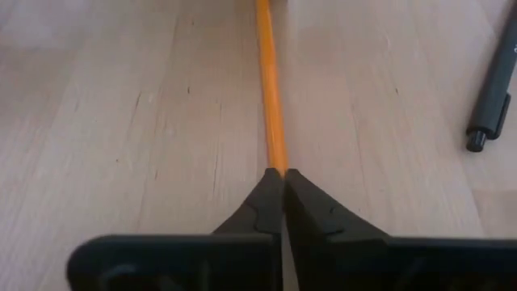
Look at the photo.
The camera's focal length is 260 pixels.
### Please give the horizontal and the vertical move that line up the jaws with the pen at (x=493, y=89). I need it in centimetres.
right by 10.3, then up by 3.7

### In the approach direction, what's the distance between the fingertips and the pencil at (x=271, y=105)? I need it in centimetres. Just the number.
2.5

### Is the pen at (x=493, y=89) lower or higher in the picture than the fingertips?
higher

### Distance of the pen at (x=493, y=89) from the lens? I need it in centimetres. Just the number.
12.6

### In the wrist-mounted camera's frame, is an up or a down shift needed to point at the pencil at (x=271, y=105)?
up

